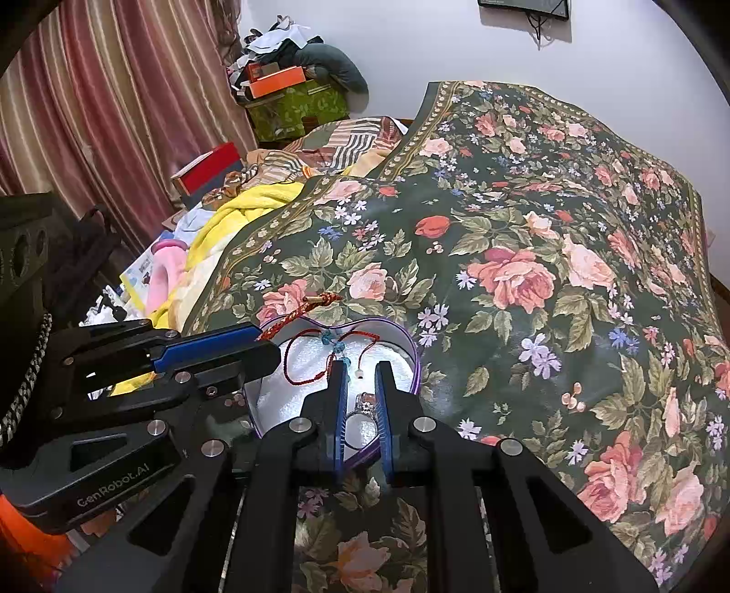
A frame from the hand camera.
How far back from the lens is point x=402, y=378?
14.5 cm.
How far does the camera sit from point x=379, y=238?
23.8 cm.
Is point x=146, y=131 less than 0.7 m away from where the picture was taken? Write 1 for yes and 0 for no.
0
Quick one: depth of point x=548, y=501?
4.4 cm.
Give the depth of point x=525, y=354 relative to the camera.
14.1 cm.
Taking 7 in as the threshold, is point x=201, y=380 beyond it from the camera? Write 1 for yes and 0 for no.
0
